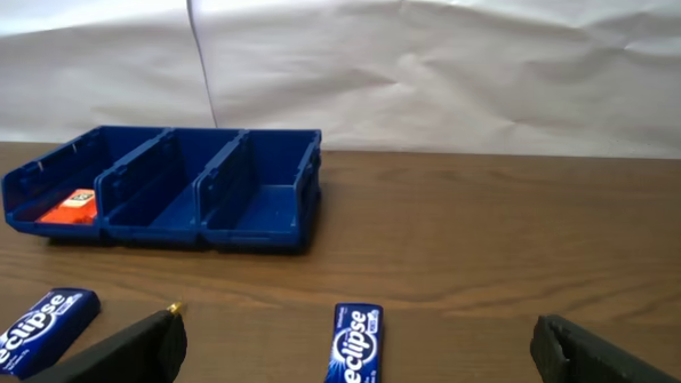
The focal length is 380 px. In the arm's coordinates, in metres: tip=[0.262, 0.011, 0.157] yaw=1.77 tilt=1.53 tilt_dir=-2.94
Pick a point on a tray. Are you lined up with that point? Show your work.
Tray: pixel (170, 186)
Going straight down, the gripper lands: below the image
Offset right in the image ≈ -0.248 m
Offset up in the image ≈ 0.338 m
Image right, in the arm's axes = (cos(yaw), sin(yaw)) = (cos(1.77), sin(1.77)) = (-0.198, 0.980)
Image up, in the arm's axes = (-sin(yaw), cos(yaw)) = (-0.980, -0.198)
Move = offset right × image right + offset up × image up = -0.248 × (-0.198, 0.980) + 0.338 × (-0.980, -0.198) = (-0.282, -0.310) m
Target = tip + move = (0.262, 0.011) + (-0.282, -0.310) = (-0.020, -0.299) m
Length of the move = √((-0.282)² + (-0.310)²) = 0.419 m
Lined up (within 0.02 m)? 0.419 ≥ 0.02, so no
